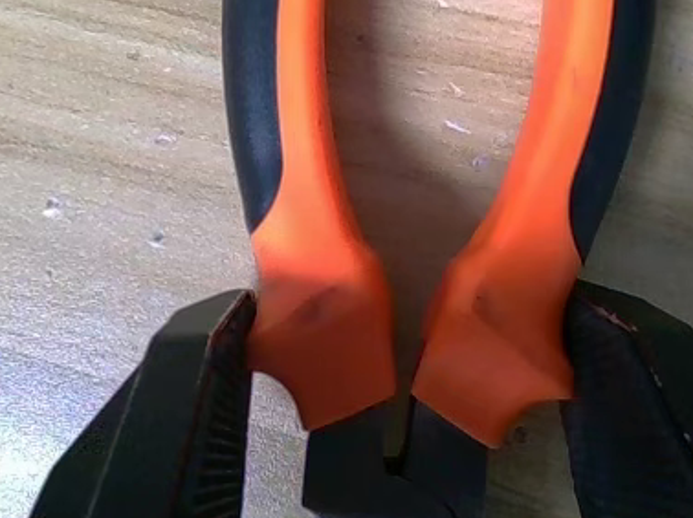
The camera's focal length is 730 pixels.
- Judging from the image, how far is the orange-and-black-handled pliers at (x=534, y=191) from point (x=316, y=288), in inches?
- The straight-line distance between the orange-and-black-handled pliers at (x=534, y=191) and point (x=316, y=288) is 1 inch.
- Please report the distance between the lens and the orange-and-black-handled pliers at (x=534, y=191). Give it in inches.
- The orange-and-black-handled pliers at (x=534, y=191) has a depth from the camera of 3 inches.
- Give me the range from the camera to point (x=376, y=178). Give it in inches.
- Point (x=376, y=178) appears at a camera distance of 4 inches.
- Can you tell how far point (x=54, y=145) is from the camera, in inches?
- The range from the camera to point (x=54, y=145) is 4 inches.
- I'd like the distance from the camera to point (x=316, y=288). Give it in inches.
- Point (x=316, y=288) has a depth from the camera of 3 inches.
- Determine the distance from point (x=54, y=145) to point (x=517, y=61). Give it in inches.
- Point (x=54, y=145) and point (x=517, y=61) sit about 3 inches from each other.
